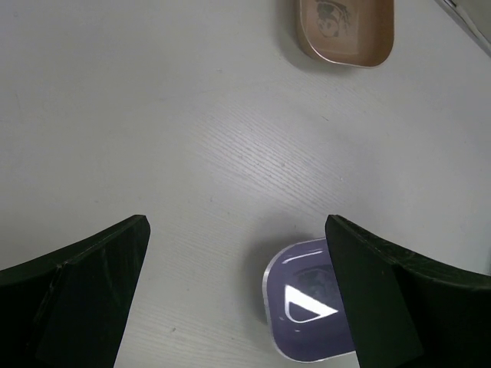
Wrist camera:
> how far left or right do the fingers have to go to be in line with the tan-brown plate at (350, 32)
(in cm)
14.5 to the right
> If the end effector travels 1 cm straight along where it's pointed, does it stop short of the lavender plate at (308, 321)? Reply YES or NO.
YES
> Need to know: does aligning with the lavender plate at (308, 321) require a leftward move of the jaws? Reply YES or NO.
NO
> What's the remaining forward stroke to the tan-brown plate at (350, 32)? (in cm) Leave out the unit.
33.4
